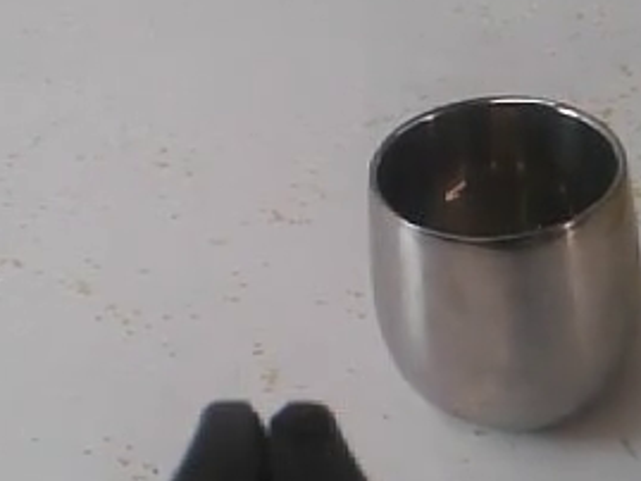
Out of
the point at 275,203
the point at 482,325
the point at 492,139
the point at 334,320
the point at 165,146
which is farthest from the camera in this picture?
the point at 165,146

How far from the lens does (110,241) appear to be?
1.409 ft

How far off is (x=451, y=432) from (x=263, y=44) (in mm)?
265

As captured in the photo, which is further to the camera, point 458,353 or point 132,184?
point 132,184

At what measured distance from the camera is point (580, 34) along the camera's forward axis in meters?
0.507

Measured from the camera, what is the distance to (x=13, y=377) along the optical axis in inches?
14.80

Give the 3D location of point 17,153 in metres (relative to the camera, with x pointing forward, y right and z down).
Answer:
(0.495, -0.130, -0.037)

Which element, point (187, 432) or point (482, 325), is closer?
point (482, 325)

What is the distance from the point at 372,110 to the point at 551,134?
0.159m

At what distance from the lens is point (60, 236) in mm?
437

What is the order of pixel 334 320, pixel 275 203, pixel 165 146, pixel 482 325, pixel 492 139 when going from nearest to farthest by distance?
pixel 482 325, pixel 492 139, pixel 334 320, pixel 275 203, pixel 165 146

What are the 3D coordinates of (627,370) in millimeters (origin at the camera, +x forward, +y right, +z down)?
(343, 87, 36)

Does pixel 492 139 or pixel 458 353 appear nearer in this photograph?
pixel 458 353

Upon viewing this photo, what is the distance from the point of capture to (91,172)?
47.3 centimetres

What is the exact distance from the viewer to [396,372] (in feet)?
1.161

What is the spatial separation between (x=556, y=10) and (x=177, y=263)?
0.732ft

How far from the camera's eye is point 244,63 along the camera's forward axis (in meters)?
0.532

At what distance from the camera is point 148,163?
1.545 feet

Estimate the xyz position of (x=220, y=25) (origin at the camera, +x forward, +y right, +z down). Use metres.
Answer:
(0.570, -0.049, -0.106)

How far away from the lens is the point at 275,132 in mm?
477

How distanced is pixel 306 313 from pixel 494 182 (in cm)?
7.8

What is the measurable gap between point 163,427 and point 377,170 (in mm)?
102

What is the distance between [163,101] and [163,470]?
0.720ft
